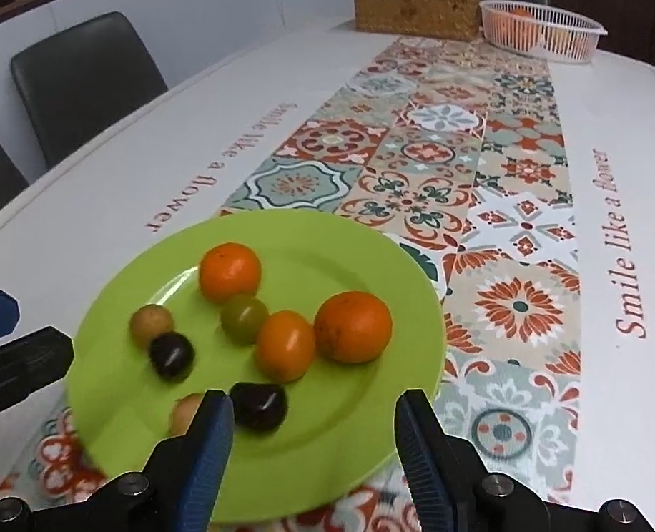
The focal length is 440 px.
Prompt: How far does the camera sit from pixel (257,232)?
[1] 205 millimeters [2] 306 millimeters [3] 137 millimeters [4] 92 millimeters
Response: [2]

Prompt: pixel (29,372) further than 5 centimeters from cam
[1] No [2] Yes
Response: [2]

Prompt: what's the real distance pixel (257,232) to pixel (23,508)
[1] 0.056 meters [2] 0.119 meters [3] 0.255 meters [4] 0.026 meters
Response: [3]

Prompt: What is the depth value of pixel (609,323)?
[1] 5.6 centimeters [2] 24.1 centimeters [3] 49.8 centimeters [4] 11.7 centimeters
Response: [2]

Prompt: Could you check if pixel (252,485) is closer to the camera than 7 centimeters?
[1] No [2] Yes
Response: [1]

